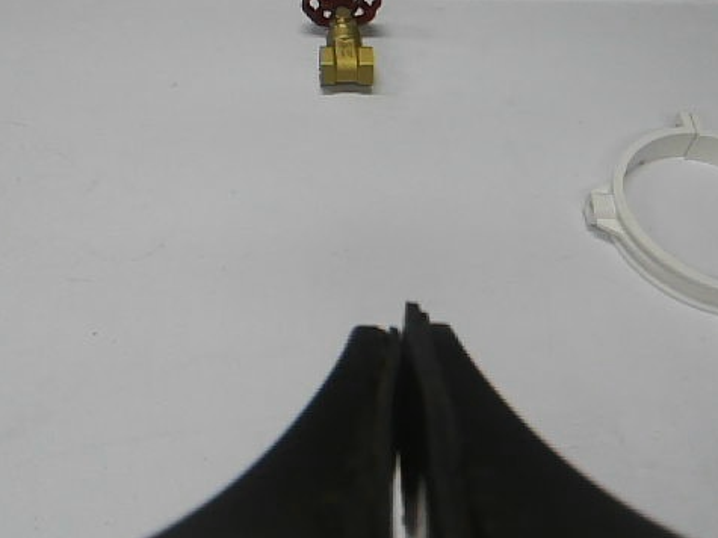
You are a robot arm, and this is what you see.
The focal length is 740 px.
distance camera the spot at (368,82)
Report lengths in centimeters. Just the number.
46.1
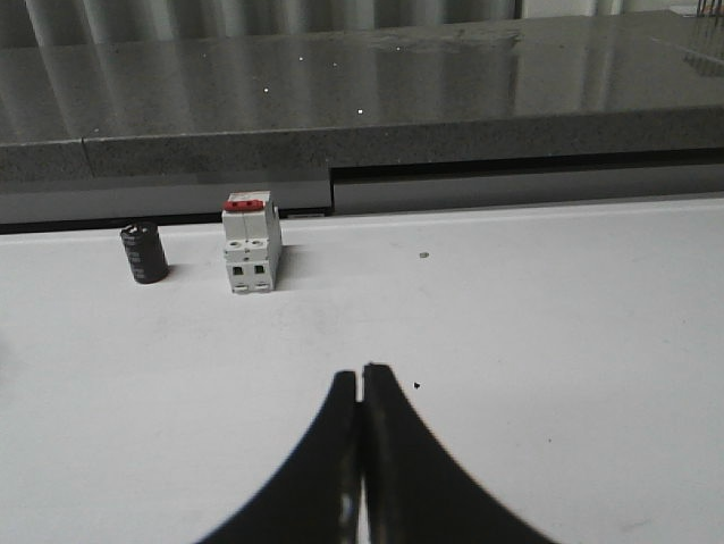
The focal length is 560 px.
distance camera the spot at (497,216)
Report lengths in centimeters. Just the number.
55.8
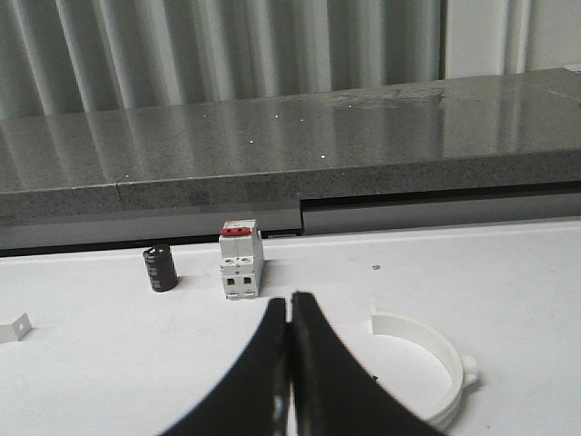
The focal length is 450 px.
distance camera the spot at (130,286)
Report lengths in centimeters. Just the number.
52.5
